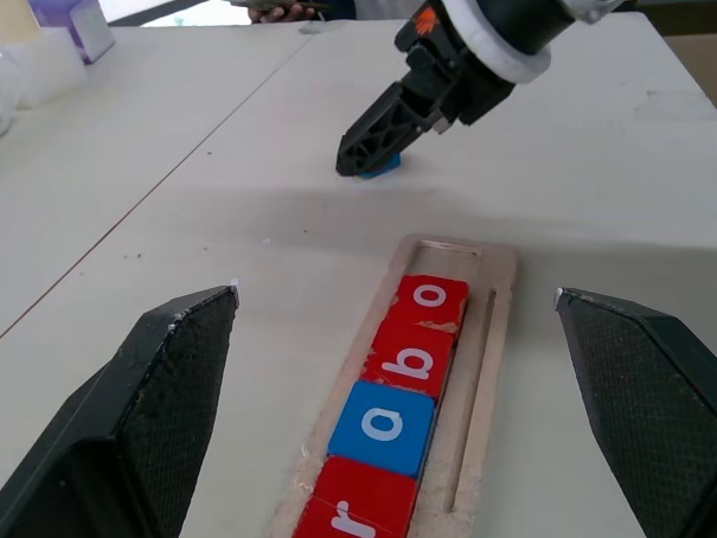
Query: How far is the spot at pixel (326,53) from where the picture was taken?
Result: About 534 millimeters from the camera.
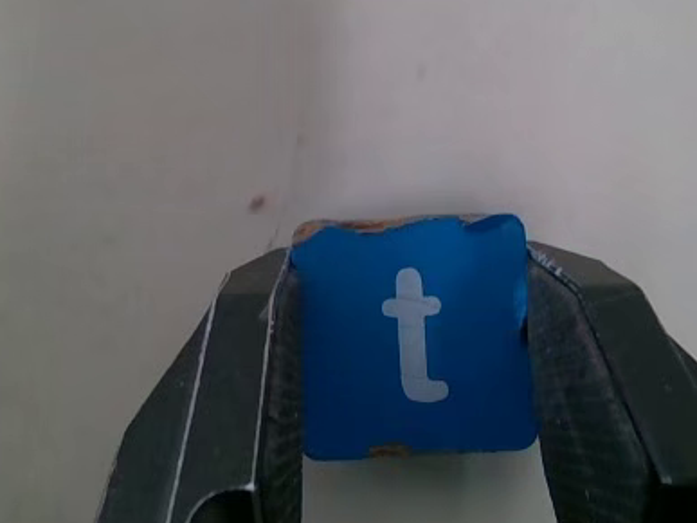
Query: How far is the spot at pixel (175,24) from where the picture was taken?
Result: About 110 millimeters from the camera.
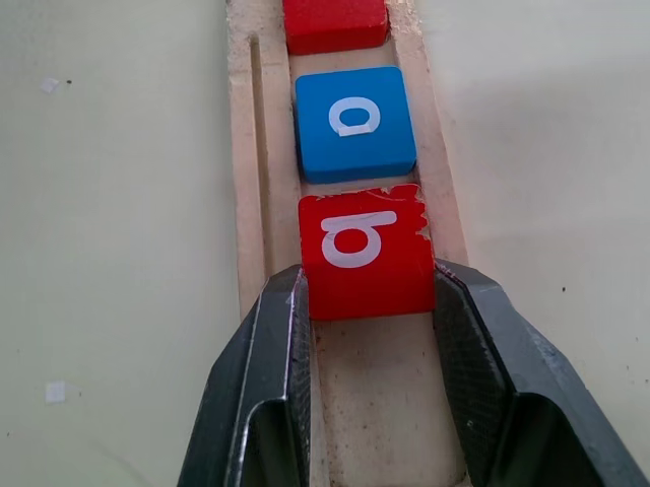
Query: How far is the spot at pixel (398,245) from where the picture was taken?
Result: About 92 millimeters from the camera.
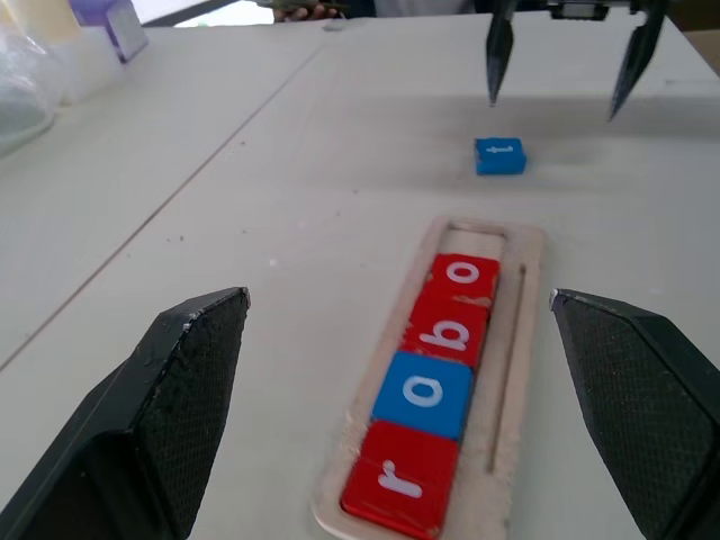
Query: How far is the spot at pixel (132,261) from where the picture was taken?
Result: About 260 millimeters from the camera.
